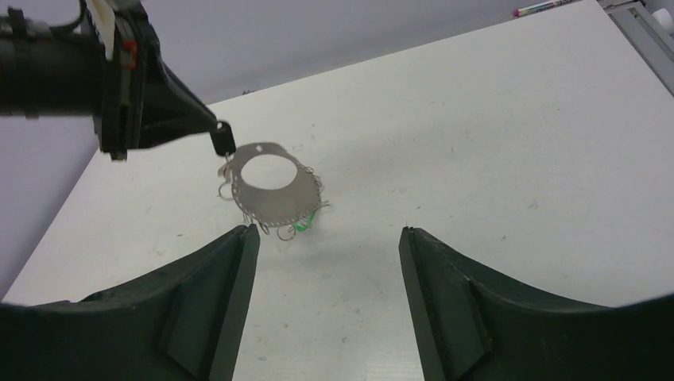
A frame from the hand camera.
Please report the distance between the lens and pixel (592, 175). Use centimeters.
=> about 38.8 cm
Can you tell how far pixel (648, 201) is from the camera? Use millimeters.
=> about 351 mm
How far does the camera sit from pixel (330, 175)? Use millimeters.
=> about 535 mm
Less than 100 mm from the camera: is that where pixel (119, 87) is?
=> no
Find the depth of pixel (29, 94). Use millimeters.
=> about 210 mm
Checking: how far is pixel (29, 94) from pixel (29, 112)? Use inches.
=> about 0.5 in
